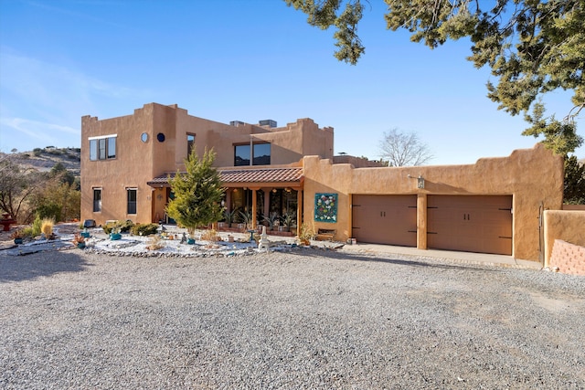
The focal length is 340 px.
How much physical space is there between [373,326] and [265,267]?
549 centimetres

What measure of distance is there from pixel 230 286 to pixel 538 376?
6.31m

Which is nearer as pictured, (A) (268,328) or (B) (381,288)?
(A) (268,328)

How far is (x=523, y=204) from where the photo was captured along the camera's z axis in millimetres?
12336

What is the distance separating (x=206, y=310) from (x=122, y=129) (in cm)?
2046

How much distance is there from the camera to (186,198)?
14039 mm

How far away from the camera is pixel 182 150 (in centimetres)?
2253

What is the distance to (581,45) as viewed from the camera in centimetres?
751

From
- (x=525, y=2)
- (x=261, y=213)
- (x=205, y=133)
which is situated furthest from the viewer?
(x=205, y=133)

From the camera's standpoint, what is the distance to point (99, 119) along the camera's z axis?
81.6 feet

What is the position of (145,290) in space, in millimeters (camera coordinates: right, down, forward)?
(-3477, 2275, 8062)

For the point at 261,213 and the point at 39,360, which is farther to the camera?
the point at 261,213

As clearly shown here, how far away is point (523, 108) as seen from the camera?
11.1 meters

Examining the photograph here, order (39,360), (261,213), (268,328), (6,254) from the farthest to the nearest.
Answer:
(261,213) > (6,254) > (268,328) > (39,360)

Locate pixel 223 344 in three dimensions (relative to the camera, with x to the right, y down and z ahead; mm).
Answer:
(-1033, 2245, 5094)

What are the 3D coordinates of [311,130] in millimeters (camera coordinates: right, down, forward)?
(1187, -4111, 21547)

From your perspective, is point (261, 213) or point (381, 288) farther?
point (261, 213)

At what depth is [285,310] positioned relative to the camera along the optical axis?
6.65m

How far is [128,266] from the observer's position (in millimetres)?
10984

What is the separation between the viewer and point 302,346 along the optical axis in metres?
5.04

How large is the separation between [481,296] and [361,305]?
296 centimetres

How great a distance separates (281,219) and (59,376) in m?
14.7

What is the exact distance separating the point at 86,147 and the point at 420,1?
80.6ft
